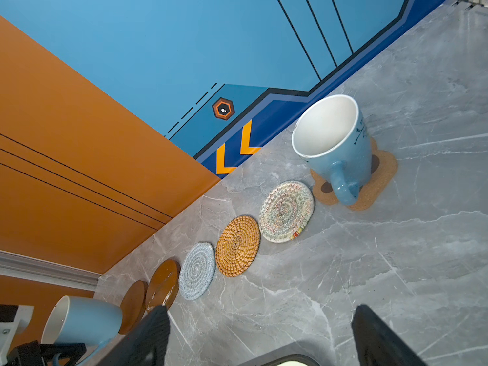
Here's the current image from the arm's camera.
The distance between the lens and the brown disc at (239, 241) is 40.7 centimeters.
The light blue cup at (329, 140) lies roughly 24.7 centimeters from the fingertips.
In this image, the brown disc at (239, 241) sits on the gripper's left.
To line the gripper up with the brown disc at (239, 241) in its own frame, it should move 4.1 centimeters to the left and 17.3 centimeters down.
